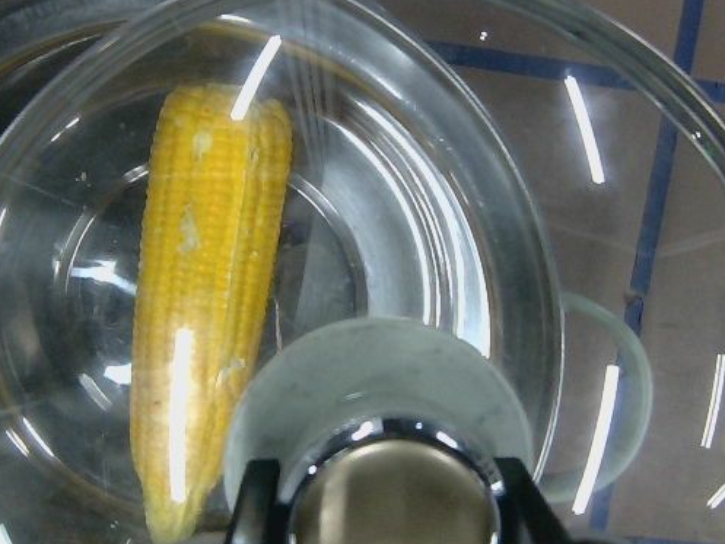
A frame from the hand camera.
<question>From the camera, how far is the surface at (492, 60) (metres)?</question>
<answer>0.329</answer>
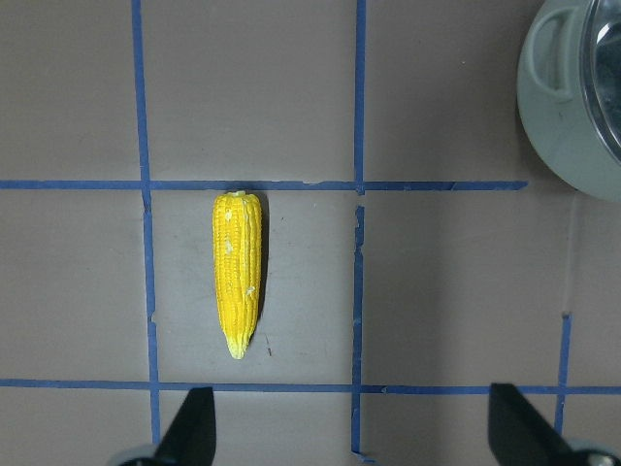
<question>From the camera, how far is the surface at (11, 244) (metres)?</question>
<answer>0.512</answer>
